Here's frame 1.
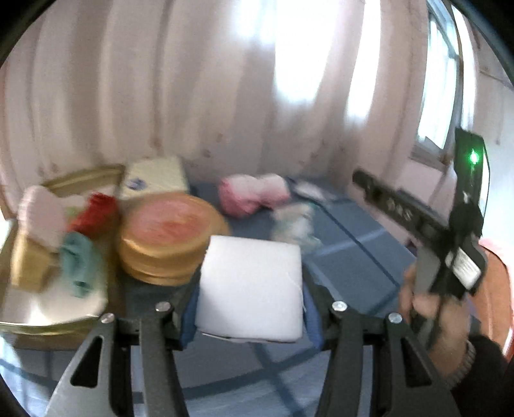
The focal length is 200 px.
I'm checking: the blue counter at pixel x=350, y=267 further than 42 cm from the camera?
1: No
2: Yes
1
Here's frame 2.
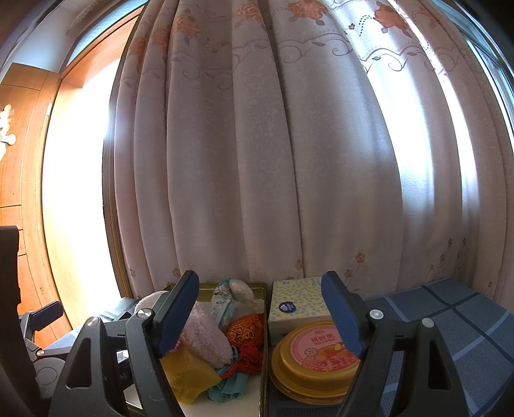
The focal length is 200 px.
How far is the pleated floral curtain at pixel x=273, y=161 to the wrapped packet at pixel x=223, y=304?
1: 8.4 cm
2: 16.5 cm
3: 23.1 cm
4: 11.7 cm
3
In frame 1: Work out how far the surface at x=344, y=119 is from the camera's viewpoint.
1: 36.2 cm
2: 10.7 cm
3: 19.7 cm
1
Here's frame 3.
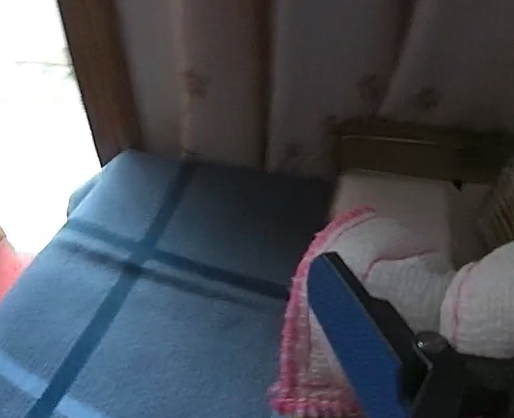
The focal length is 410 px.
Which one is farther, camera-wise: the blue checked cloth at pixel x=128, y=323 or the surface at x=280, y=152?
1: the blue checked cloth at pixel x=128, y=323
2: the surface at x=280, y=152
2
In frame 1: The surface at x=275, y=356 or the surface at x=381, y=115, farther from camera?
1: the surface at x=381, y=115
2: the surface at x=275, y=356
1
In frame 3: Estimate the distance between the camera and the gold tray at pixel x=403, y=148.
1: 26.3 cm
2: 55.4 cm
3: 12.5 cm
1
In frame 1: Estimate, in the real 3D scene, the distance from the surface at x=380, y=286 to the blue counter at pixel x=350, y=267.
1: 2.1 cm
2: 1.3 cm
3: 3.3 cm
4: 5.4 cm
4
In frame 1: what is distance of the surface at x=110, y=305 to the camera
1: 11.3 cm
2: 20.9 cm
1
